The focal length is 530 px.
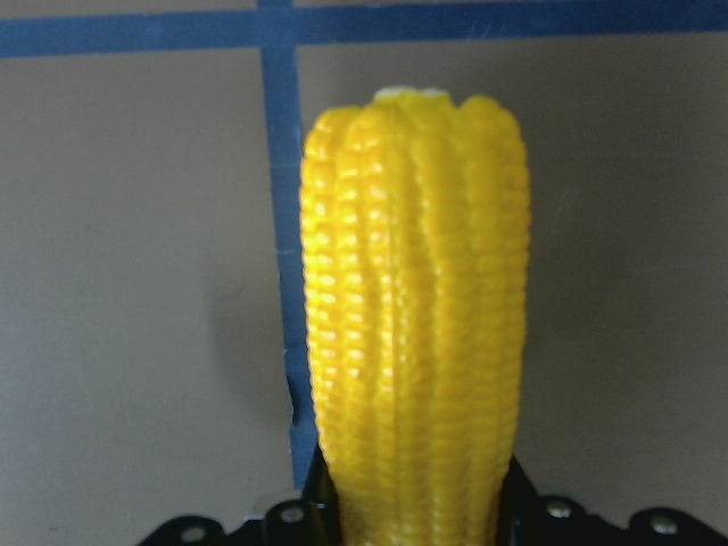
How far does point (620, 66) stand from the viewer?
0.492 feet

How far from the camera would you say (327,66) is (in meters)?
0.145

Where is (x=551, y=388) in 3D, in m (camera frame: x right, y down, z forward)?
(0.058, 0.037, 0.169)

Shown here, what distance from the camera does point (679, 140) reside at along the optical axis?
155mm

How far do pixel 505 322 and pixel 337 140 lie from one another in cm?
5.0

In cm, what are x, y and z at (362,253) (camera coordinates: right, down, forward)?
(-0.1, -0.4, 10.1)

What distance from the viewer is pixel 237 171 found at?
150 millimetres

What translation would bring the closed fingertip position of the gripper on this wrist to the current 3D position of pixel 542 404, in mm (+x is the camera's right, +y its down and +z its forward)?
(44, -16, 9)

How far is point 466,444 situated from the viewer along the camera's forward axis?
110mm

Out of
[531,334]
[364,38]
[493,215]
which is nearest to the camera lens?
[493,215]

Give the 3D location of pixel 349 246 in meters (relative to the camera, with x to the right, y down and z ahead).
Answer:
(-0.004, -0.005, 0.102)

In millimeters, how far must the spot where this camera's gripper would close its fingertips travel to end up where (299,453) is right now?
35

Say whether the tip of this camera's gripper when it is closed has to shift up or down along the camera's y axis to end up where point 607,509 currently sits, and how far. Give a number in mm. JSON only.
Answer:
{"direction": "down", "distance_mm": 22}

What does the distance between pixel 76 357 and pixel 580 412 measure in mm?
158

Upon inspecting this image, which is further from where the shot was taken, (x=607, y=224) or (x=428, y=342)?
(x=607, y=224)

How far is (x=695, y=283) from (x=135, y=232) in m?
0.171

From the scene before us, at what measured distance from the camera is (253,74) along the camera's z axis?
5.70 inches

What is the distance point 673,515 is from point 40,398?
171 mm

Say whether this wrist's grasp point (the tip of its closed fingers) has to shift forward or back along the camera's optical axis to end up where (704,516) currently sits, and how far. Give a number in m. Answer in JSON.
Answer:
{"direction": "forward", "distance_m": 0.021}

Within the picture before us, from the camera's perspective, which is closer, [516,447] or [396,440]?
[396,440]

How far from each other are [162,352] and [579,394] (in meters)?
0.132

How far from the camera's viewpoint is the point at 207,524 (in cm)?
10.5

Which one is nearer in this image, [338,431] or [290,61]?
[338,431]

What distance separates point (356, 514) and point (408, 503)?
14 millimetres

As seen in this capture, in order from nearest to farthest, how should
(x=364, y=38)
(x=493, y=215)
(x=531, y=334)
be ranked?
(x=493, y=215) → (x=364, y=38) → (x=531, y=334)

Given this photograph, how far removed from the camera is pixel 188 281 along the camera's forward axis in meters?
0.155

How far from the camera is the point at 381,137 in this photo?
9.6 centimetres
